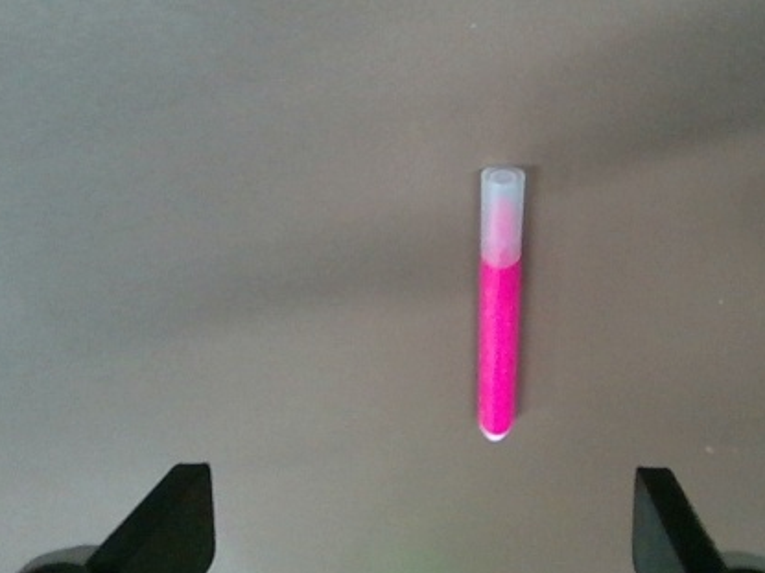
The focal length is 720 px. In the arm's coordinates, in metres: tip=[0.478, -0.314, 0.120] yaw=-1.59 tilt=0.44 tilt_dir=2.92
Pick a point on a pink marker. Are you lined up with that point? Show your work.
Pink marker: pixel (500, 308)
Spot straight below the gripper: (470, 238)
Gap right in the picture: about 0.012 m
Gap up in the picture: about -0.026 m
Picture right, in the arm's axes = (cos(yaw), sin(yaw)) = (cos(-1.59), sin(-1.59)) = (-0.019, -1.000)
Picture up, in the arm's axes = (-sin(yaw), cos(yaw)) = (1.000, -0.019)
Move = gap right * picture right + gap up * picture up = 0.012 * (-0.019, -1.000) + (-0.026) * (1.000, -0.019) = (-0.026, -0.012) m
New position = tip + move = (0.478, -0.314) + (-0.026, -0.012) = (0.452, -0.326) m
Distance to move = sqrt((-0.026)^2 + (-0.012)^2) = 0.029 m
Lined up (within 0.02 m)? 0.029 >= 0.02, so no
